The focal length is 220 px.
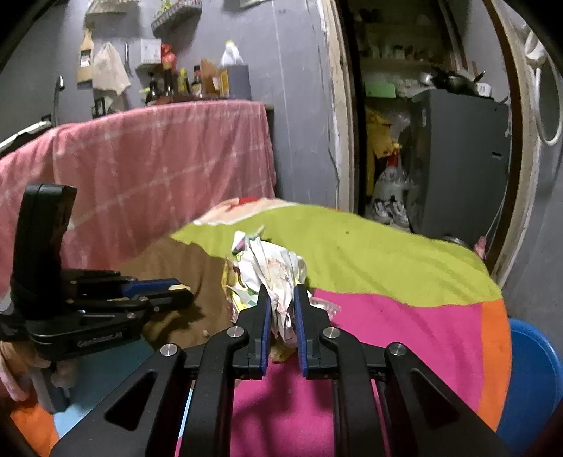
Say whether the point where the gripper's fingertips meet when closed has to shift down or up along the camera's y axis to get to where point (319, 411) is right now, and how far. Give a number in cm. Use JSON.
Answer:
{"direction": "down", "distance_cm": 7.7}

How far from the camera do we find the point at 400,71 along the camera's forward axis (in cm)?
119.6

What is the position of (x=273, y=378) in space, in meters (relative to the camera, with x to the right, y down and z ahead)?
(-0.004, 0.102, 0.129)

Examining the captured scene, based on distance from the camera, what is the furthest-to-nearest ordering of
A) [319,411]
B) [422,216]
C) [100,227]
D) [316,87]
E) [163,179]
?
[422,216], [316,87], [163,179], [100,227], [319,411]

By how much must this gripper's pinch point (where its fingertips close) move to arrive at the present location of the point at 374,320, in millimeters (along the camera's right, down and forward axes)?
(78, 35, 29)

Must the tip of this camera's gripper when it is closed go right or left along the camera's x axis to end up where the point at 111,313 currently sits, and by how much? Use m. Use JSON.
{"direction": "left", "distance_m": 0.111}

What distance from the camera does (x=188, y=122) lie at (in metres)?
0.375

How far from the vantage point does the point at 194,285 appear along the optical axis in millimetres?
227

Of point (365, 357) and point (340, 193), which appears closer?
point (365, 357)

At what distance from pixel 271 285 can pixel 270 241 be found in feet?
0.602

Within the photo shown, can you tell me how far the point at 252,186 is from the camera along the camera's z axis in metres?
0.602

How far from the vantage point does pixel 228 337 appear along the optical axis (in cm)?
7.5

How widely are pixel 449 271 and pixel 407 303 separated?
0.207 ft

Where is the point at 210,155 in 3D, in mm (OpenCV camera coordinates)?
(-155, -178, 448)

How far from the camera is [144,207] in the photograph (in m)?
0.335

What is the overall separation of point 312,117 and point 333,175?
0.682 feet

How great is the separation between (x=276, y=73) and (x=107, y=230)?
2.229 feet

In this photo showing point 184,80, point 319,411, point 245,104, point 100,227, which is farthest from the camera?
point 184,80

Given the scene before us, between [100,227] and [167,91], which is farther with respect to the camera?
[167,91]

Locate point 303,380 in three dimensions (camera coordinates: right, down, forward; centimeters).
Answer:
(1.7, 10.2, 12.6)

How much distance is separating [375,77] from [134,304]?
201.8 cm

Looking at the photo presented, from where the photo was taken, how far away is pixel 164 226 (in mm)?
384

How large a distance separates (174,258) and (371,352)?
0.278 m

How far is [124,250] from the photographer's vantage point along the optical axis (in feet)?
1.008

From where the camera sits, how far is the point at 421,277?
182 millimetres

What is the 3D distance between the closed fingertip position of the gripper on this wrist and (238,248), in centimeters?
16.9

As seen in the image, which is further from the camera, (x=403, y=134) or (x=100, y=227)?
(x=403, y=134)
